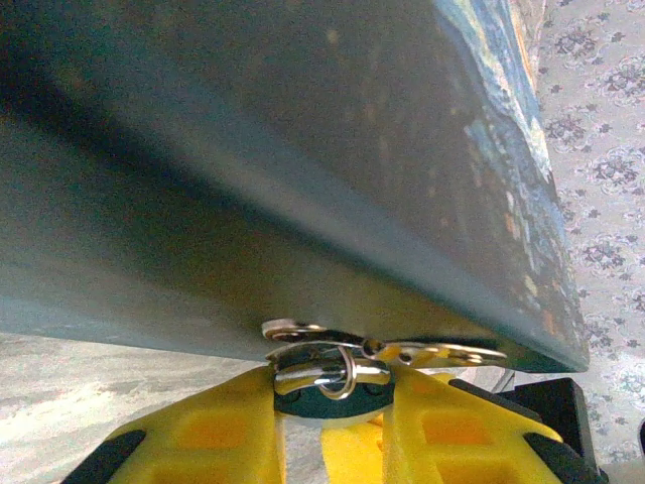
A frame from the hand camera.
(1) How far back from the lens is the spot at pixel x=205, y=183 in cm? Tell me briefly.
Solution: Looks like 3.0 cm.
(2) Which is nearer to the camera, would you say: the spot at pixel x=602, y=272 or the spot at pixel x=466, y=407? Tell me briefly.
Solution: The spot at pixel x=466, y=407 is closer to the camera.
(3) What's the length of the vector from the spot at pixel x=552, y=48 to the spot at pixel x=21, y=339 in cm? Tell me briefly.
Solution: I'd say 67.8 cm.
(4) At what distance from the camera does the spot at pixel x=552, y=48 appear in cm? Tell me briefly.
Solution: It's 55.8 cm away.
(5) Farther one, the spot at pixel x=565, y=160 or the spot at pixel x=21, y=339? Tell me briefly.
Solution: The spot at pixel x=565, y=160, by depth.
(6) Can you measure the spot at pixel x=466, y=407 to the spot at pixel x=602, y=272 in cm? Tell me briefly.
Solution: ~60.2 cm
